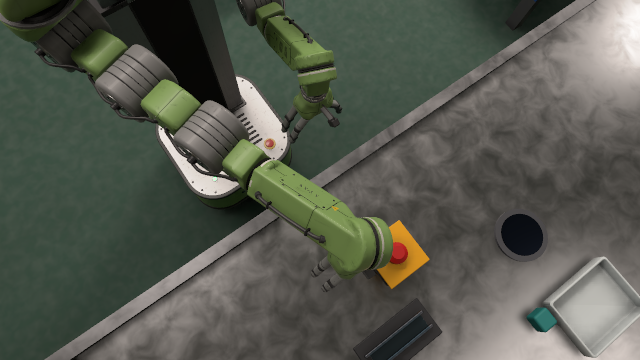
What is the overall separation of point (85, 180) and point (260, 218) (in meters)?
1.277

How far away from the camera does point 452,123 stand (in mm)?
1064

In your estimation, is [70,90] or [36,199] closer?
[36,199]

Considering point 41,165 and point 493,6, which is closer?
point 41,165

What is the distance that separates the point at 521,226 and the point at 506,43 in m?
1.513

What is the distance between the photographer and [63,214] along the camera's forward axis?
181.2 cm

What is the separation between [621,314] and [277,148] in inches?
47.19

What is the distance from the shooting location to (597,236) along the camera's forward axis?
99.9 centimetres

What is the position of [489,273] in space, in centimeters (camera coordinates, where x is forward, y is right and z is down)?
(96.2, 38.7, 21.4)

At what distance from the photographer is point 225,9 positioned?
2141 mm

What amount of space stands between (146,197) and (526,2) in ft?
6.531

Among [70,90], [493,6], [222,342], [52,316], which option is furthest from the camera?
[493,6]

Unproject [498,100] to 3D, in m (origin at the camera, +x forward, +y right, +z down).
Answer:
(1.088, 0.461, -0.205)

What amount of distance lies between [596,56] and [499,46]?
109.0cm

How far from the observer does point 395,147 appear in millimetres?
1038

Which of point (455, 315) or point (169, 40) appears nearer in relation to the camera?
point (455, 315)

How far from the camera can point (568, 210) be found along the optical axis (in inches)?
39.92

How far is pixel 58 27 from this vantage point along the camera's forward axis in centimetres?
70.3

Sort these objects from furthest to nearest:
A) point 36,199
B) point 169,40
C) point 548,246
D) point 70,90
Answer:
point 70,90
point 36,199
point 169,40
point 548,246

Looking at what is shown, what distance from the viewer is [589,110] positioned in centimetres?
109.3

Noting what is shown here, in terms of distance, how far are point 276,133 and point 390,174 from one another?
78.2cm

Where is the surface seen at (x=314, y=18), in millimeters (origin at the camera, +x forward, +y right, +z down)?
(2152, -28, -825)

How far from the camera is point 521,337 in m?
0.926
